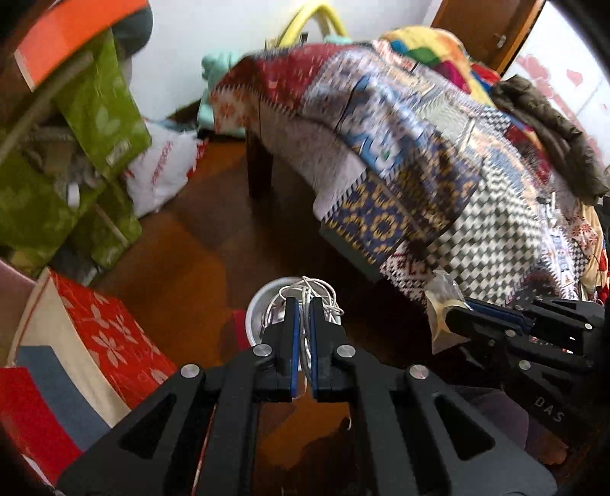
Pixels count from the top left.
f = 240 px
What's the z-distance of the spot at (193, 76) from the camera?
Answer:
Approximately 70.2cm
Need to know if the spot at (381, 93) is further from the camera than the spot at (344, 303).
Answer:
No
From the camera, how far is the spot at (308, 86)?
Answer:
Approximately 30.1cm
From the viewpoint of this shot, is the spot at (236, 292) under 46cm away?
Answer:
No
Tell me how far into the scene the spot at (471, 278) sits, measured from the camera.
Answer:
Approximately 30.3cm
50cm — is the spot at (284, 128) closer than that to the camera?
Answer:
Yes
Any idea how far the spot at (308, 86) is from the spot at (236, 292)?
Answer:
Approximately 53.0cm
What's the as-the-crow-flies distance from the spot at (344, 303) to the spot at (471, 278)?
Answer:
Approximately 40.0cm
